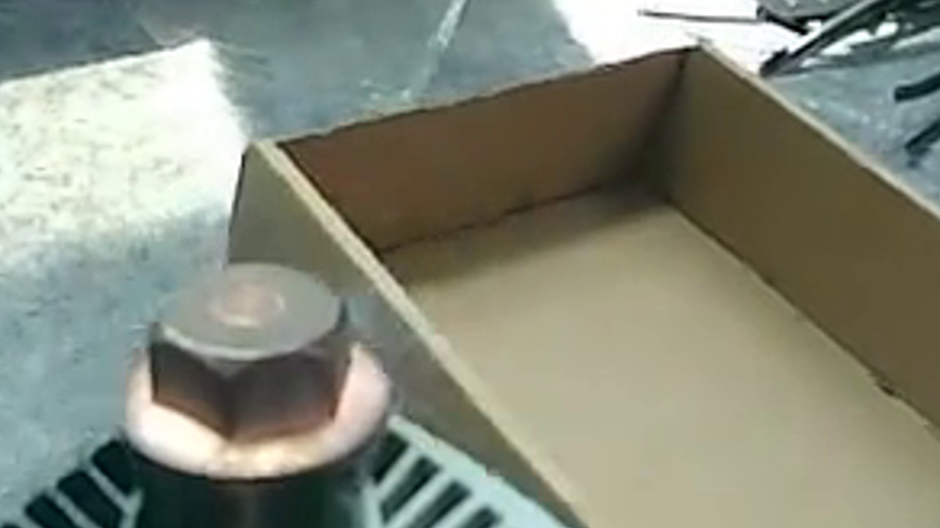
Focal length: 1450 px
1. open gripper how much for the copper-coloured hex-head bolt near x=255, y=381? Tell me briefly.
roughly 19 mm
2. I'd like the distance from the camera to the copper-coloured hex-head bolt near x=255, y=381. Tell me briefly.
I'd estimate 103 mm.
